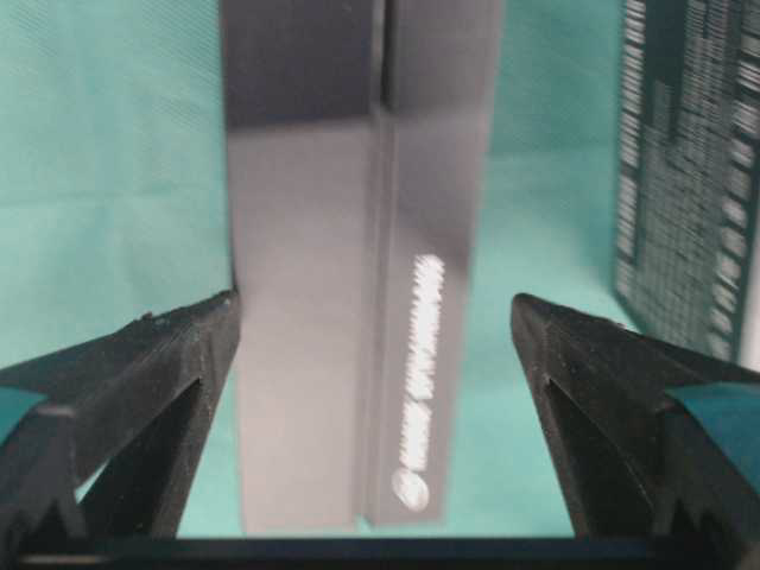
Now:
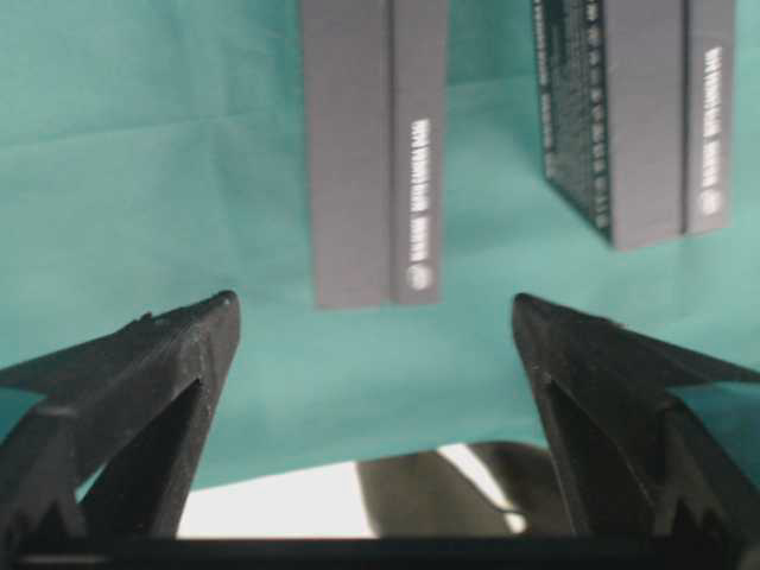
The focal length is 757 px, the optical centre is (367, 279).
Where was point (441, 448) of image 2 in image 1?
out of view
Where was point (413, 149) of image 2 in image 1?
[419, 297]
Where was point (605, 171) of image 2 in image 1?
[733, 332]
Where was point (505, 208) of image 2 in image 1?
hidden
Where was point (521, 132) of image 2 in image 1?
[587, 228]
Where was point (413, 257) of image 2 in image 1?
[406, 458]
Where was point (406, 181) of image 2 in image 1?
[403, 347]
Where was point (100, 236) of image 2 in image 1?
out of view
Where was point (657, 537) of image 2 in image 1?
on the gripper
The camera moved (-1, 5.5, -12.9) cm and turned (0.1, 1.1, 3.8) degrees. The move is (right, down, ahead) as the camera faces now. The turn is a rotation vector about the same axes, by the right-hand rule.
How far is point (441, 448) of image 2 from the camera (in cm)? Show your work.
Same point in image 1: out of view, so can't triangulate
Estimated depth ~ 46.9 cm
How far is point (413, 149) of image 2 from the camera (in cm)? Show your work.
Same point in image 1: (419, 297)
Lens distortion: small
Corrected for the turn = (419, 297) rotated by (-0.1, -1.1, -3.8) degrees = (406, 295)
Parallax in y = 295 - 149 = 146 px
Pixels from centre = 295 - 279 = 16 px
Depth = (focal length * move down - pixels from centre * move ahead) / parallax = (757 * 5.5 - 16 * (-12.9)) / 146 = (4163.5 - (-206.4)) / 146 = 4369.9 / 146 = 29.9 cm
